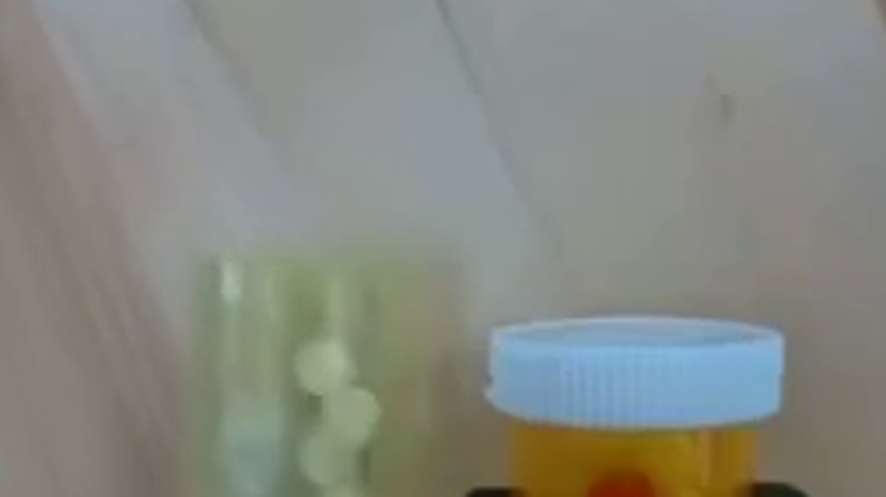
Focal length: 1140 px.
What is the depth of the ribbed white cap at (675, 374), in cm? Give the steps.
True size ~ 2.6 cm
Edge pixels: (492, 374), (782, 374)
Apparent size = 782 - 492 = 290 px
Depth = focal length * true size / apparent size = 1140 * 2.6 / 290 = 10.2 cm
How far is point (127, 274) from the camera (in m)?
0.132
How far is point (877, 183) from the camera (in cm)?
12.3
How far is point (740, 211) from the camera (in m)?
0.124
